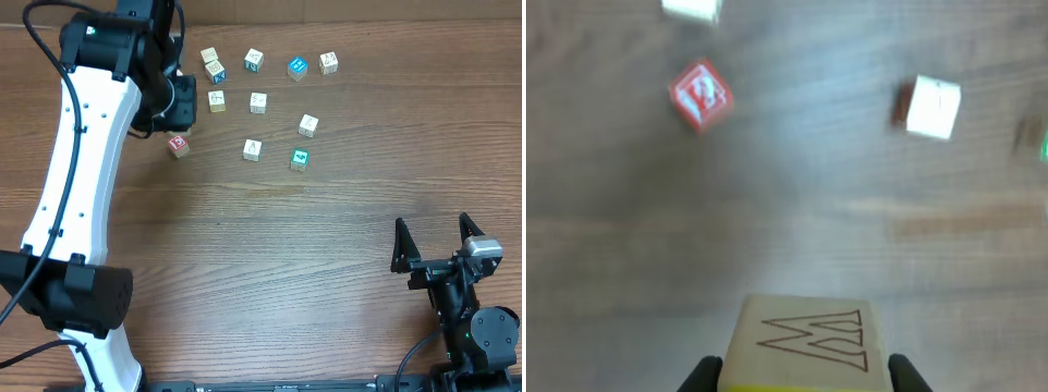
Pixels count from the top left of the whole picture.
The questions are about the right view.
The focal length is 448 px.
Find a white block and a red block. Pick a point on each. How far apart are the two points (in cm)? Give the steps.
White block: pixel (935, 108), depth ~ 28.4 cm
Red block: pixel (698, 92), depth ~ 27.0 cm
Difference in the image plane ~ 14.9 cm
Depth difference = 28.4 - 27.0 = 1.4 cm
Distance = sqrt(difference in the image plane**2 + depth difference**2) = sqrt(14.9**2 + 1.4**2) = 15.0 cm
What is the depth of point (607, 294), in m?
0.325
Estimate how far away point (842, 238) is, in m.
0.330
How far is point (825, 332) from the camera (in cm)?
8.7
